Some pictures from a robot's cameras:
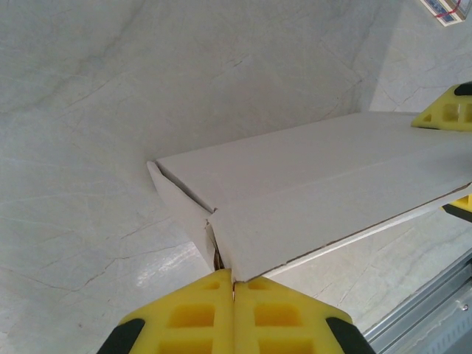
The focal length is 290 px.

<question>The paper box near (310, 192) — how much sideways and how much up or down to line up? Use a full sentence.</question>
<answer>To center the paper box near (310, 192) on the tool axis, the gripper moves 3.0 cm right and 1.7 cm up.</answer>
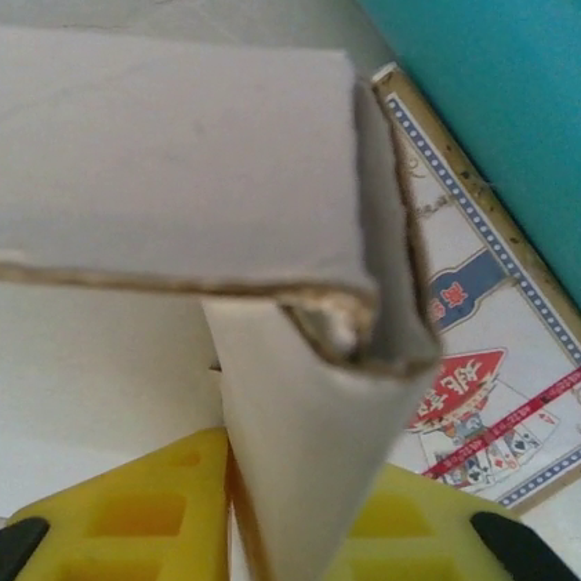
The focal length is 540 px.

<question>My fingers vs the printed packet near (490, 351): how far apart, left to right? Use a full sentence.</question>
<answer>Measured left/right from the fingertips, the printed packet near (490, 351) sits 4.5 cm right.</answer>
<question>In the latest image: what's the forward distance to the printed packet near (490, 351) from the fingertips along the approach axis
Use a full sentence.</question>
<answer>Counting only the direction the gripper points, the printed packet near (490, 351) is ahead of the jaw tips by 1.8 cm.</answer>
